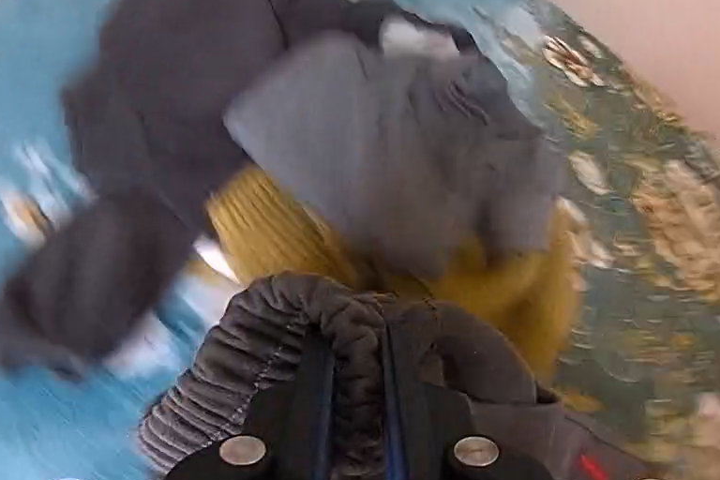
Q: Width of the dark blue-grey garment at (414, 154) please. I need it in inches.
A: 9.3
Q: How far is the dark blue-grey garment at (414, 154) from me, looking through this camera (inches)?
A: 16.7
